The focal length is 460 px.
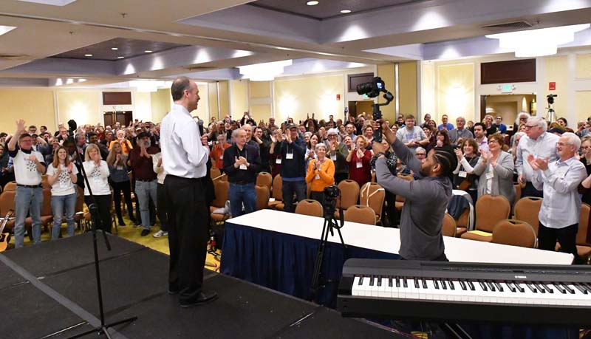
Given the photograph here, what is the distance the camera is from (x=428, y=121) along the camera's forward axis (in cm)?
1118

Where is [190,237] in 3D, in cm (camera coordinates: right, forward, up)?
(-68, 298, -44)

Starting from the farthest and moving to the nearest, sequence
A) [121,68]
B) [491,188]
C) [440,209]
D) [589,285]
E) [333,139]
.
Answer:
[121,68]
[333,139]
[491,188]
[440,209]
[589,285]

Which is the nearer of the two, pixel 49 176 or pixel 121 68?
pixel 49 176

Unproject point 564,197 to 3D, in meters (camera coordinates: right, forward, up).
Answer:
(2.28, 3.91, -0.24)

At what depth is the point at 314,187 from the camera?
20.4 feet

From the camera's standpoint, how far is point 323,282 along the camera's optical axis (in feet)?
11.6

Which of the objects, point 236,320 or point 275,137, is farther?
point 275,137

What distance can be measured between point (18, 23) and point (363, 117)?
349 inches

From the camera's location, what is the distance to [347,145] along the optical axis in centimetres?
757

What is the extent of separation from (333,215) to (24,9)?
4529 mm

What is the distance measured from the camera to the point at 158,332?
107 inches

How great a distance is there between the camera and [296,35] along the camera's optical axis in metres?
8.33

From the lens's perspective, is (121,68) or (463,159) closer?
(463,159)

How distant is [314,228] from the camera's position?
4.02m

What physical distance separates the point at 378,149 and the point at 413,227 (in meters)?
0.51

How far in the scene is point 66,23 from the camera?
20.0 feet

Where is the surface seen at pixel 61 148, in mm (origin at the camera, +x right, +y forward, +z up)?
(-3027, 5953, 268)

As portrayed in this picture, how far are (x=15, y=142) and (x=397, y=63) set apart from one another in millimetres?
10025

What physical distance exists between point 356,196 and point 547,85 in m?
9.07

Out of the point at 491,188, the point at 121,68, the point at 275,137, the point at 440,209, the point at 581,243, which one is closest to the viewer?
the point at 440,209

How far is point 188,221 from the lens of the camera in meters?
2.95

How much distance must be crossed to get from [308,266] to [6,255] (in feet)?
9.64
